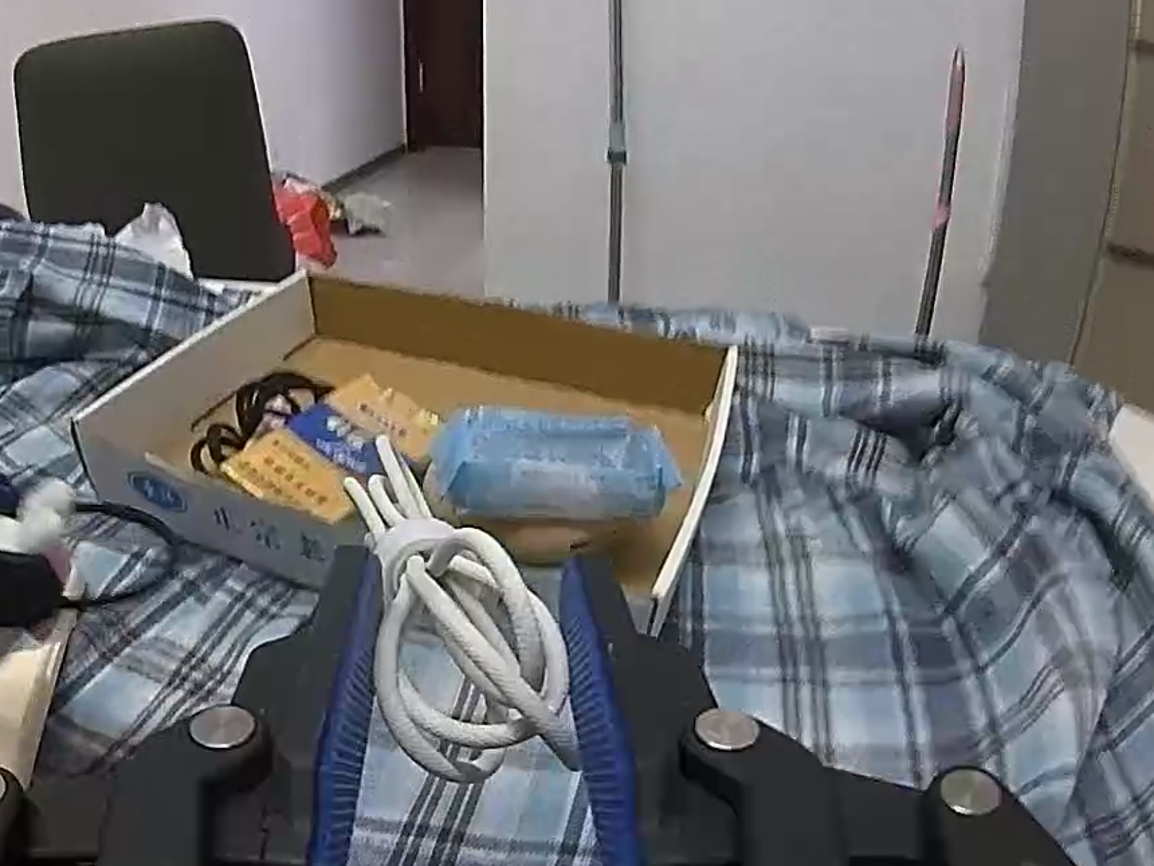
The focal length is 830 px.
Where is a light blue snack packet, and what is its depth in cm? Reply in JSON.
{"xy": [497, 459], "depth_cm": 27.2}
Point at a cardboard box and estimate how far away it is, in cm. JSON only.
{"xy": [444, 351], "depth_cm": 44.4}
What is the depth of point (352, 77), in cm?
367.1
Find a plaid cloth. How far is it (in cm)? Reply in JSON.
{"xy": [929, 575], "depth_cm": 27.2}
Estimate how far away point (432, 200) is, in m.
3.522
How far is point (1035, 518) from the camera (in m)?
0.245
